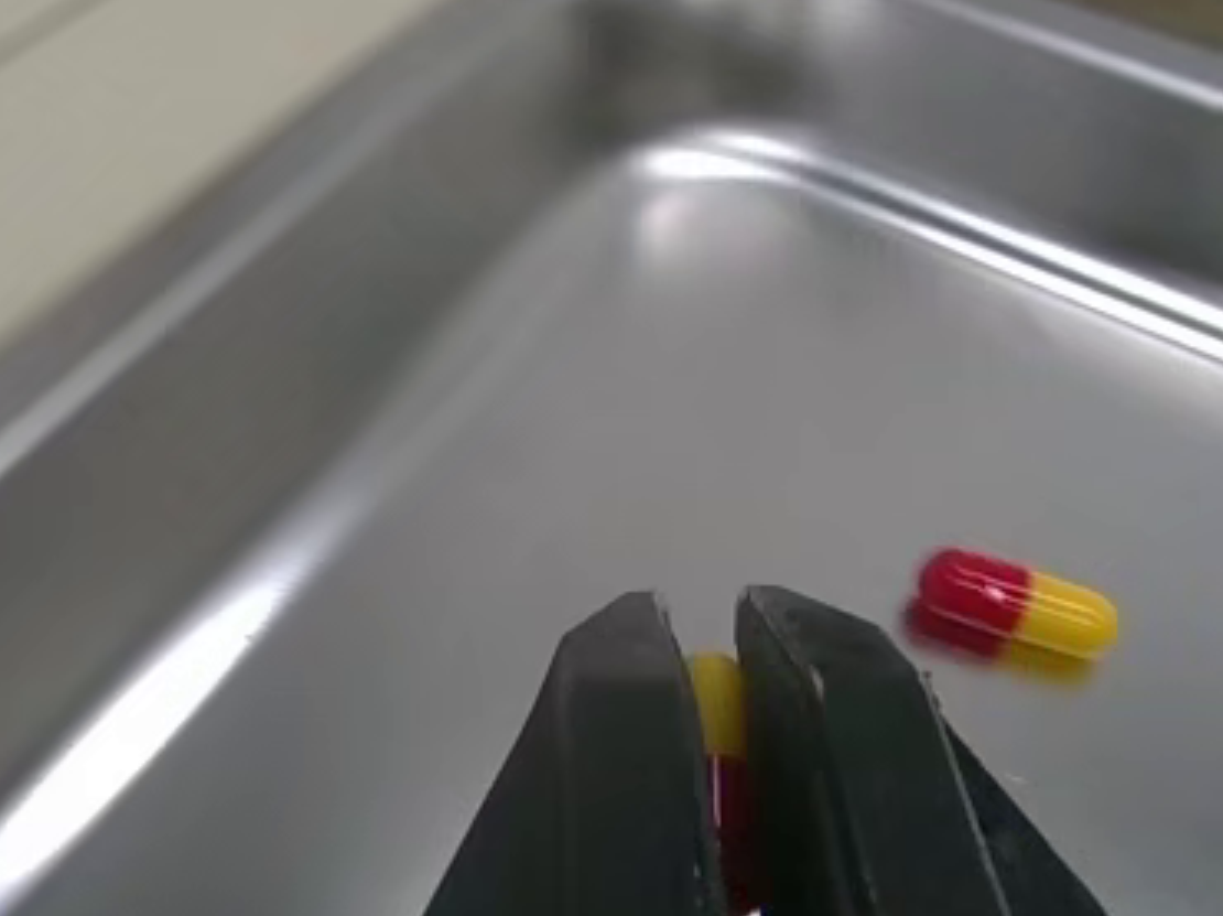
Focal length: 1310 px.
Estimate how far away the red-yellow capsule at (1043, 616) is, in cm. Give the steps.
Physical size: about 2.0 cm
Edge pixels: (921, 583), (1115, 636)
Size in pixels = sqrt((1115 - 921)^2 + (636 - 583)^2) = 201 px
Depth = focal length * physical size / size in pixels = 1310 * 2.0 / 201 = 13.0 cm
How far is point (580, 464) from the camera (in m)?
0.144
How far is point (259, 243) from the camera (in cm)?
12.5
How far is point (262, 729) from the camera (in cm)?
12.1
